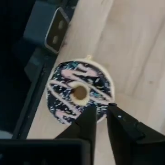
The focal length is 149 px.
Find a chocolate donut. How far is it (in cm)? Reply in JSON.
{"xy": [79, 91], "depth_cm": 17.1}
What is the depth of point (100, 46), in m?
0.196
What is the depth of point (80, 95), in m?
0.171
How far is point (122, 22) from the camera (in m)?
0.194
